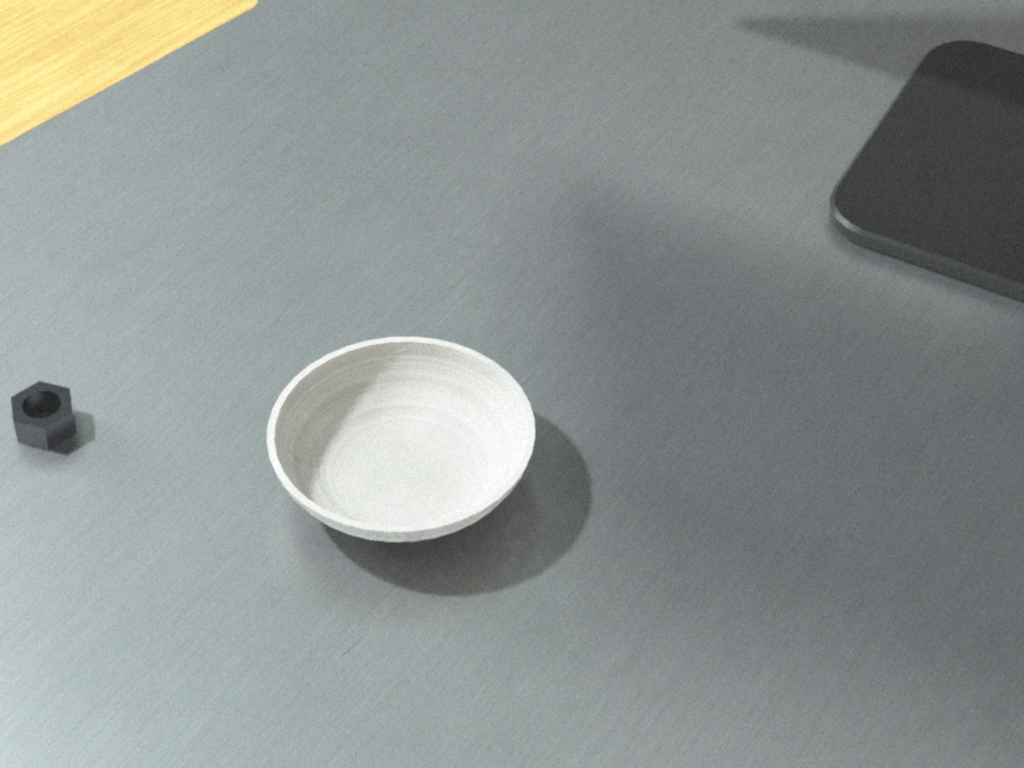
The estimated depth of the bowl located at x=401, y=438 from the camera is 38in.
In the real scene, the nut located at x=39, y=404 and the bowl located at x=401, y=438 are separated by 6in, point to point.
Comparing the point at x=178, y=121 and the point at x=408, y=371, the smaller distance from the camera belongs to the point at x=408, y=371.
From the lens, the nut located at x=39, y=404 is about 39in away.
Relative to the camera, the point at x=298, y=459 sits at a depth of 38in.
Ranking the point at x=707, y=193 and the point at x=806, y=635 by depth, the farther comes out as the point at x=707, y=193.
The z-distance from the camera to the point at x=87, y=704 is 35in.
